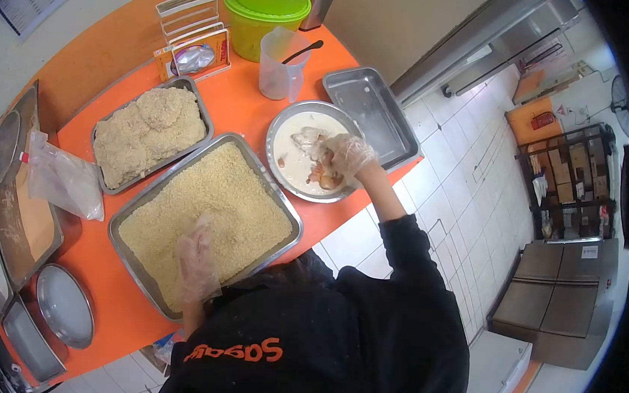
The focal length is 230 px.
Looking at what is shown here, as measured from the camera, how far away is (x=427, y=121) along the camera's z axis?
1.820 meters

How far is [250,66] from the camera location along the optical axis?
0.532m

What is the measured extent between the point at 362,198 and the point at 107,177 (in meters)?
0.619

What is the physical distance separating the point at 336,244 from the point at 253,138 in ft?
3.495

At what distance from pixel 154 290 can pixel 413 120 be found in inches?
78.78

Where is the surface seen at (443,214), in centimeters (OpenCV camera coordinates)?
(112.0, 15.5, 176.9)

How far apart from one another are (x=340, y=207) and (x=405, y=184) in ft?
4.157

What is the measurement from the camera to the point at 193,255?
371 mm

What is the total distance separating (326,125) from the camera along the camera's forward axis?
1.770ft

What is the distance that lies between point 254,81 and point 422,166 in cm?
156.7

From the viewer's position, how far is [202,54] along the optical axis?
0.441 meters

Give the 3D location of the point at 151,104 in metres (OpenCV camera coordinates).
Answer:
(-0.338, -0.197, 0.370)

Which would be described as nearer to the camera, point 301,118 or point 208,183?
point 208,183

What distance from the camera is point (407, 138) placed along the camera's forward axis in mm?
633

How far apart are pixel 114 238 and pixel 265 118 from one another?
0.468 meters

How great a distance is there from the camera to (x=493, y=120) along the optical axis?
7.925 feet

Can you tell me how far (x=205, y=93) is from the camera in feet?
1.683

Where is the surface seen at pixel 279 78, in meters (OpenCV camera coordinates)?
(-0.074, -0.275, 0.485)

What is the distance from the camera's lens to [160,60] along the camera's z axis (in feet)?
1.178
